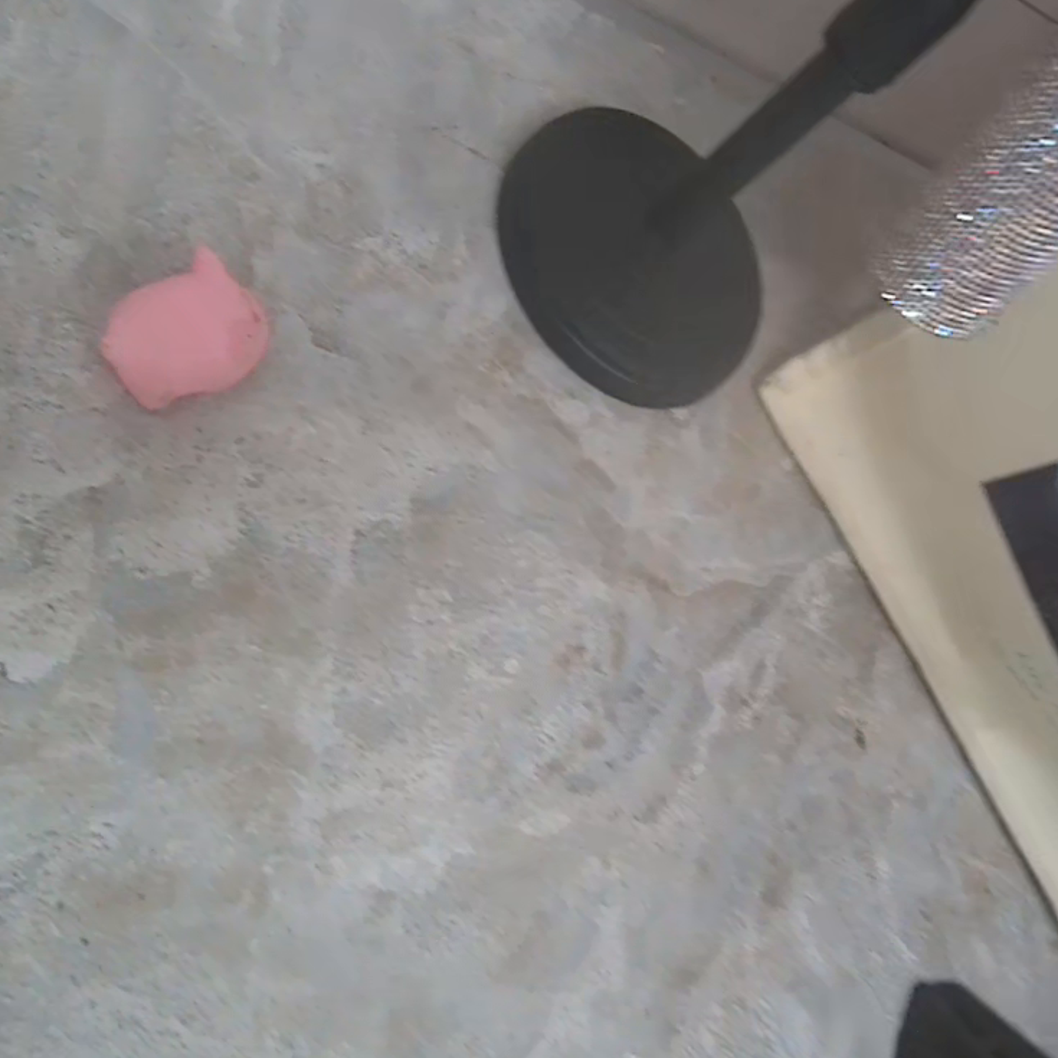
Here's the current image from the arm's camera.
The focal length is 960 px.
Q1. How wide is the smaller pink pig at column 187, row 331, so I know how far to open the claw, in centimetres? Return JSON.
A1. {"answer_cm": 4.1}

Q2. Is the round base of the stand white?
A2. No, it's black

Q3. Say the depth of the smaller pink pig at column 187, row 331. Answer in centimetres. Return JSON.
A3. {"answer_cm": 25.5}

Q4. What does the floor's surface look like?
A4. Mottled grey and beige, like stone

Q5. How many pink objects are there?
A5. One

